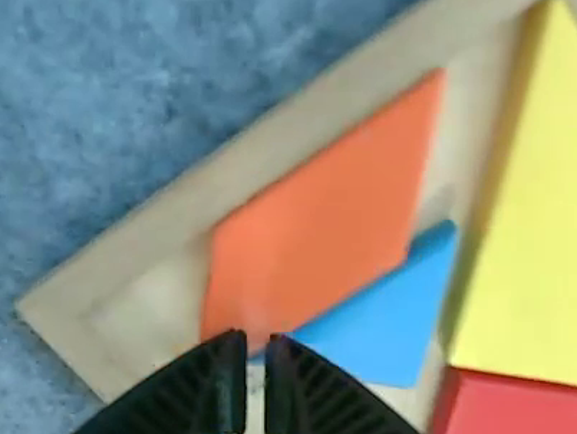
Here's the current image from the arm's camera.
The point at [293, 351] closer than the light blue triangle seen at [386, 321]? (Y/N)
Y

